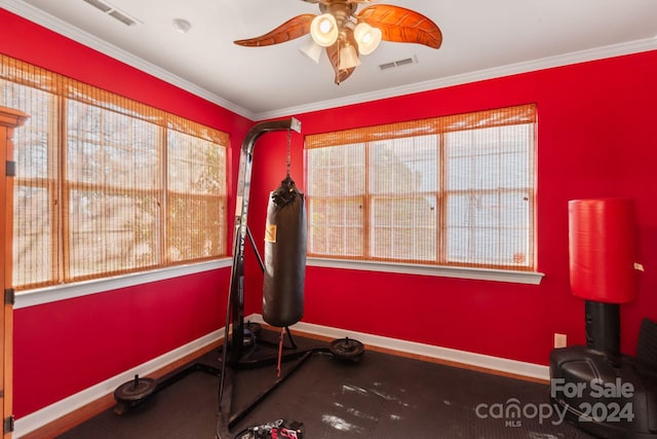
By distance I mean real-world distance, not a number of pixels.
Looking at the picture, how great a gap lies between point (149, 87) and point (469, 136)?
3038 mm

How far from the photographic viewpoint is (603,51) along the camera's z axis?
2.31 m

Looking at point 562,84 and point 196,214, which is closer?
point 562,84

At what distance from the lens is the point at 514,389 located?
7.86 feet

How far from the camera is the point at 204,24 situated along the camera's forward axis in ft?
6.68

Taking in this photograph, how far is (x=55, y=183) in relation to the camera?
6.59ft

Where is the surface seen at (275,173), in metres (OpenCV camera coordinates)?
(-0.70, -0.61, 3.78)

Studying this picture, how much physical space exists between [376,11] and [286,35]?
487mm

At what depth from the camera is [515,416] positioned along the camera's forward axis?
81.9 inches

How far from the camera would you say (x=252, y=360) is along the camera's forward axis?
276 centimetres

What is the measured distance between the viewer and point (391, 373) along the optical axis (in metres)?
2.64

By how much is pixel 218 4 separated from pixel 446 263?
2.83 m

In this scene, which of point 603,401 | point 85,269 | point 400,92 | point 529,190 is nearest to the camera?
point 603,401

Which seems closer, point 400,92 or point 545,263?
point 545,263

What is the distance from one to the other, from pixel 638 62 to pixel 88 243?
4.51m

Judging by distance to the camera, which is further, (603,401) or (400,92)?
(400,92)

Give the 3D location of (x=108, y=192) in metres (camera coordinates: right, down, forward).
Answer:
(-1.78, -0.22, 2.31)

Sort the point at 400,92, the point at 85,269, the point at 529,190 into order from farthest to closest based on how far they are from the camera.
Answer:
the point at 400,92, the point at 529,190, the point at 85,269

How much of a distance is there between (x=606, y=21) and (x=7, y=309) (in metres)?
3.92

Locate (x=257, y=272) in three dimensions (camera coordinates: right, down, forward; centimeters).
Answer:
(-96, 72, 384)

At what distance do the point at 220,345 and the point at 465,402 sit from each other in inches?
98.2

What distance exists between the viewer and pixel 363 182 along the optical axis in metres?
3.29

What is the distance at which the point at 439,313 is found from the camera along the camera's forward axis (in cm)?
290
